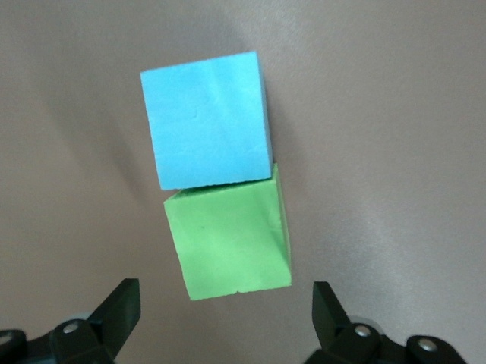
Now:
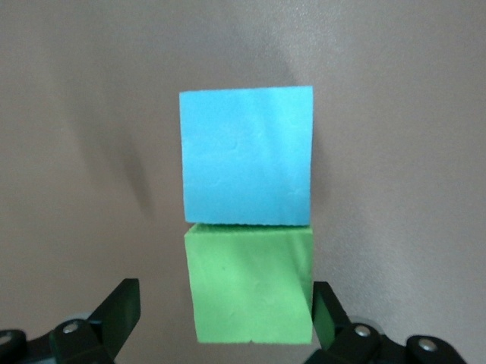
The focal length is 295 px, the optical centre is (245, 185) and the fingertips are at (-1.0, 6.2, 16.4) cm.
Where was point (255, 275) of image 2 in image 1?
[231, 229]
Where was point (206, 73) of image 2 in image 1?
[169, 58]
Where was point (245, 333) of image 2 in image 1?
[231, 285]
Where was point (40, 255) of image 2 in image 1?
[40, 255]
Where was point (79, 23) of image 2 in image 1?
[45, 25]
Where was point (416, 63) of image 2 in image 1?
[359, 25]
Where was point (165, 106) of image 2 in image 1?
[137, 93]
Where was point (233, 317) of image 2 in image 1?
[218, 271]
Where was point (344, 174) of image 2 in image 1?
[307, 136]
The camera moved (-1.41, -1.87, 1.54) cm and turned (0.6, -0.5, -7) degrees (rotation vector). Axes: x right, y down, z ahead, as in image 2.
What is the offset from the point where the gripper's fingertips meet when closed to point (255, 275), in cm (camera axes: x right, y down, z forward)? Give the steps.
Match in image 1: (231, 229)
Lens distortion: small
Without the rotation = (231, 229) rotated by (-0.6, 0.5, 7) degrees = (228, 230)
Shift in y = 230 - 275 = -45 px
Pixels from centre = 230 - 185 = 45 px
Depth = (focal length × move down - pixels from centre × move ahead) / shift = (295 × (-1.87) - 45 × 1.54) / (-45) = (-551.65 - 69.3) / (-45) = -620.95 / (-45) = 13.8 cm
Right of the camera = (x - centre x) × depth / focal length = (255 - 245) × 13.8 / 295 = 0.5 cm
Down from the camera = (y - centre y) × depth / focal length = (275 - 185) × 13.8 / 295 = 4.2 cm
From the fingertips = (right, down, depth) - fingertips = (0.5, 4.2, 13.8) - (-1.0, 6.2, 16.4) = (1.5, -2.0, -2.6) cm
Would the fingertips close on that exact spot? no
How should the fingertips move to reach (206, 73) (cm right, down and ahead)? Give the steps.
Match in image 1: (169, 58)
Lens distortion: small
Without the rotation = (169, 58) rotated by (-0.6, 0.5, 7) degrees = (188, 54)
Shift in y = 54 - 73 = -19 px
Pixels from centre = 54 - 185 = -131 px
Depth = (focal length × move down - pixels from centre × move ahead) / shift = (295 × (-1.87) - (-131) × 1.54) / (-19) = (-551.65 - (-201.74)) / (-19) = -349.91 / (-19) = 18.4 cm
Right of the camera = (x - centre x) × depth / focal length = (206 - 245) × 18.4 / 295 = -2.4 cm
Down from the camera = (y - centre y) × depth / focal length = (73 - 185) × 18.4 / 295 = -7.0 cm
From the fingertips = (right, down, depth) - fingertips = (-2.4, -7.0, 18.4) - (-1.0, 6.2, 16.4) = (-1.4, -13.2, 2.0) cm
Would the fingertips close on that exact spot? no
